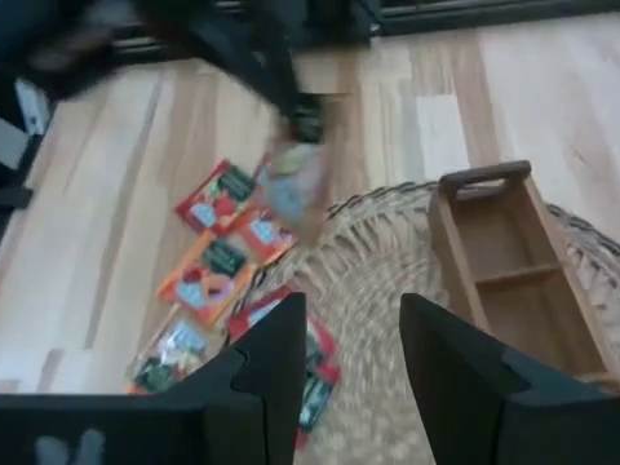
In this image, pixel (67, 194) is behind pixel (180, 364) by roughly eleven centimetres.
distance from pixel (67, 194) to pixel (180, 364) is roughly twenty-five centimetres
The z-distance from the camera to pixel (146, 127) is fifty centimetres.
